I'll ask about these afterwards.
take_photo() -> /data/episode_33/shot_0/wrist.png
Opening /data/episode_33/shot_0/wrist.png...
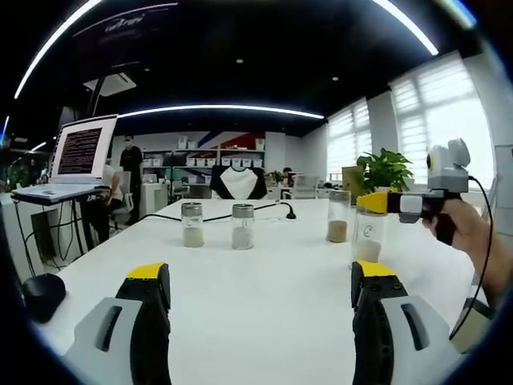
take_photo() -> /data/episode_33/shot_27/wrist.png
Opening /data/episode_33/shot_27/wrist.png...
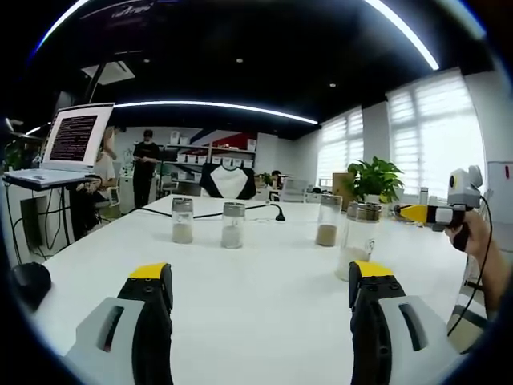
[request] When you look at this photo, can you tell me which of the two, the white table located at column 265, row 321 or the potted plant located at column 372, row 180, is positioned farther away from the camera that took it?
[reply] The potted plant
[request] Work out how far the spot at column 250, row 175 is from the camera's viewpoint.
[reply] 1.43 m
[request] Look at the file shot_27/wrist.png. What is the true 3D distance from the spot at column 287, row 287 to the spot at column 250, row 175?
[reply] 1.26 m
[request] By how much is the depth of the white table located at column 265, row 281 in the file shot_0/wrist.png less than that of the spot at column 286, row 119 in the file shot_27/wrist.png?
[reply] 4.29 m
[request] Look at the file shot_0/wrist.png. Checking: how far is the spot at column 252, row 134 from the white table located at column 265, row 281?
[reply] 5.16 m
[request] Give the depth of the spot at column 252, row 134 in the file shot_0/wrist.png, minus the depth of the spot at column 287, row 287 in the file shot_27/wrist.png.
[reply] 4.82 m
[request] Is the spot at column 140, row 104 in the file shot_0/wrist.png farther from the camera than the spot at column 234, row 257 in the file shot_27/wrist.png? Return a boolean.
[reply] True
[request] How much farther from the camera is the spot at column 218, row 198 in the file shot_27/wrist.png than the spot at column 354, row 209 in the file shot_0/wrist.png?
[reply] 0.25 m
